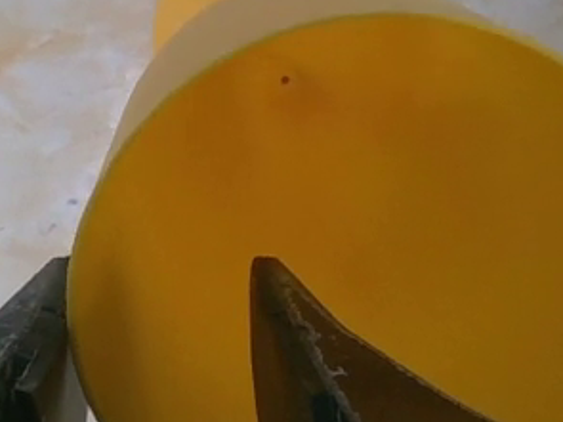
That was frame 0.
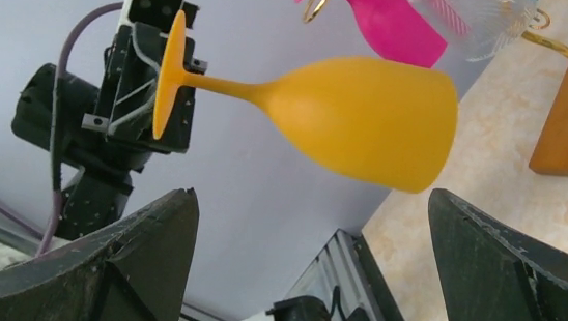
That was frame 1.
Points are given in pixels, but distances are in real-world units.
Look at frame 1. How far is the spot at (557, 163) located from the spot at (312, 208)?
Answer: Going straight from the spot at (557, 163) to the spot at (312, 208) covers 18.1 inches.
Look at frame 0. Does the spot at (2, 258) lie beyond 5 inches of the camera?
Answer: Yes
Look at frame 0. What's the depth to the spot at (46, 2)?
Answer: The camera's distance to the spot at (46, 2) comes out to 10.5 inches.
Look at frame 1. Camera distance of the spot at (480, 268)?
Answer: The spot at (480, 268) appears at a camera distance of 3.9 inches.
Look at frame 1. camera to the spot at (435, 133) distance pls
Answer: The range from the camera to the spot at (435, 133) is 10.2 inches.
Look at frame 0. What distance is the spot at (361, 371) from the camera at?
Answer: The spot at (361, 371) has a depth from the camera of 3.7 inches.
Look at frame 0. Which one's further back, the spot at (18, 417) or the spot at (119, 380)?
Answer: When the spot at (18, 417) and the spot at (119, 380) are compared by camera distance, the farther is the spot at (119, 380).
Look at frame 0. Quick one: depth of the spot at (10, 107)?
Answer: From where the picture was taken, the spot at (10, 107) is about 10.8 inches away.
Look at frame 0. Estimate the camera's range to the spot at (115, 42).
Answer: The depth of the spot at (115, 42) is 10.6 inches.
